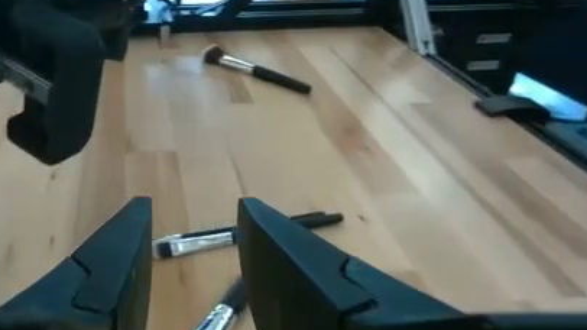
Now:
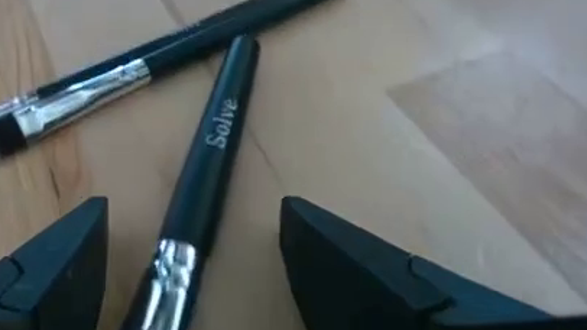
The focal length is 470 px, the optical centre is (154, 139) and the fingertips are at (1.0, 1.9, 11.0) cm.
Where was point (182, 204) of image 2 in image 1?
[230, 293]
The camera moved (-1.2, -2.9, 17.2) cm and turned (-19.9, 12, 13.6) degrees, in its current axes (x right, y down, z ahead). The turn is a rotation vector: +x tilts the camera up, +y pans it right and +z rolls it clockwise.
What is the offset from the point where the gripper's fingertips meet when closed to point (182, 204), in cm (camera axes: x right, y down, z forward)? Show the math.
Match in image 1: (230, 293)
Lens distortion: small
Without the rotation = (230, 293) rotated by (19.9, -12, -13.6) degrees = (143, 115)
Disparity in y = 115 - 204 = -89 px
Pixels from centre = 115 - 139 = -24 px
Depth = (focal length × move down - pixels from centre × move ahead) / disparity = (470 × (-2.9) - (-24) × 17.2) / (-89) = (-1363 - (-412.8)) / (-89) = -950.2 / (-89) = 10.7 cm
Right of the camera = (x - centre x) × depth / focal length = (182 - 154) × 10.7 / 470 = 0.6 cm
Down from the camera = (y - centre y) × depth / focal length = (204 - 139) × 10.7 / 470 = 1.5 cm
Offset = (right, down, depth) - fingertips = (0.6, 1.5, 10.7) - (1.0, 1.9, 11.0) = (-0.4, -0.4, -0.3) cm
Between the fingers? yes
